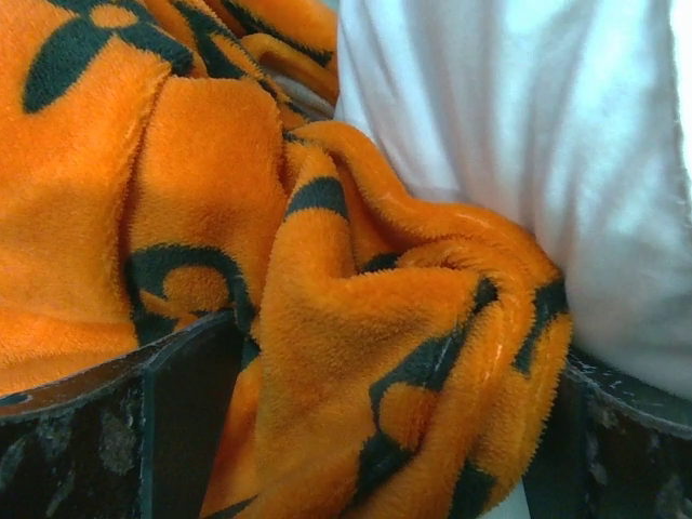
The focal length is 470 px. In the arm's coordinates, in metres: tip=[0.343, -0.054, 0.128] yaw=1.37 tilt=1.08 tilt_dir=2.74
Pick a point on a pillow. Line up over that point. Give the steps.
Pillow: at (631, 121)
Spot straight below the gripper: (367, 317)
Error right in the picture ≈ 0.015 m
Error up in the picture ≈ 0.030 m
Picture right, in the arm's axes = (cos(yaw), sin(yaw)) = (cos(1.37), sin(1.37)) = (0.199, 0.980)
Picture up, in the arm's axes = (-sin(yaw), cos(yaw)) = (-0.980, 0.199)
Move = error right × picture right + error up × picture up = 0.015 × (0.199, 0.980) + 0.030 × (-0.980, 0.199) = (-0.026, 0.021) m
New position = tip + move = (0.343, -0.054) + (-0.026, 0.021) = (0.317, -0.033) m
Distance to move = √((-0.026)² + 0.021²) = 0.033 m
Lined up to begin with (within 0.02 m)? 0.033 ≥ 0.02, so no
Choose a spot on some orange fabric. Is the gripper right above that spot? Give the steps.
Orange fabric: at (150, 200)
Spot straight below the gripper: (367, 317)
Error right in the picture ≈ -0.063 m
Error up in the picture ≈ 0.025 m
Picture right, in the arm's axes = (cos(yaw), sin(yaw)) = (cos(1.37), sin(1.37)) = (0.199, 0.980)
Picture up, in the arm's axes = (-sin(yaw), cos(yaw)) = (-0.980, 0.199)
Move = error right × picture right + error up × picture up = -0.063 × (0.199, 0.980) + 0.025 × (-0.980, 0.199) = (-0.037, -0.057) m
New position = tip + move = (0.343, -0.054) + (-0.037, -0.057) = (0.306, -0.111) m
Distance to move = √((-0.037)² + (-0.057)²) = 0.068 m
Lined up (within 0.02 m)? 0.068 ≥ 0.02, so no
